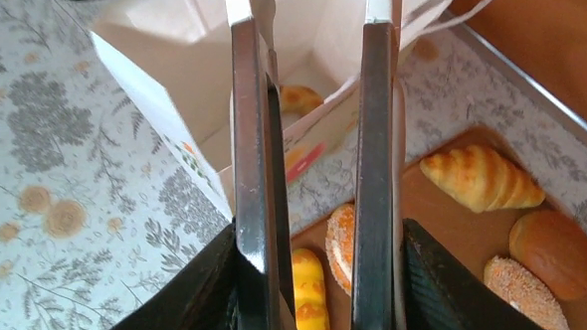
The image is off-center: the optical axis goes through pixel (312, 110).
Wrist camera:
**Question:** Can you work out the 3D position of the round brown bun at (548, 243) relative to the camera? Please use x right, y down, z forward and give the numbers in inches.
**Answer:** (10.1, 5.7, 16.5)

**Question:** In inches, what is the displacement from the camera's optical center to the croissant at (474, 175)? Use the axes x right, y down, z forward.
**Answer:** (7.2, 2.9, 17.3)

